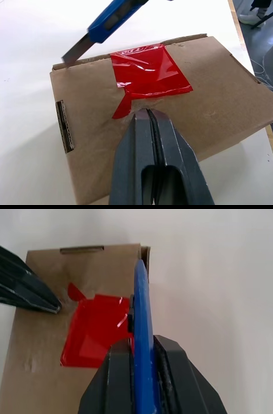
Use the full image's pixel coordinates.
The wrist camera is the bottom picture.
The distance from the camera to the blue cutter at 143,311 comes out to 9.3 cm.
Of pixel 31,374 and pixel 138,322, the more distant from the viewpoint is pixel 31,374.
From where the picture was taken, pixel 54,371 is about 14.1 cm away.
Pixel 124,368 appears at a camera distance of 6.7 cm.
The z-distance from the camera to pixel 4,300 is 14.1 cm.
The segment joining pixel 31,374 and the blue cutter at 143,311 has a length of 9.4 cm.
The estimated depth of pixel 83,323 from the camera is 14.9 cm.
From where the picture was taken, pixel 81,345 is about 14.5 cm away.
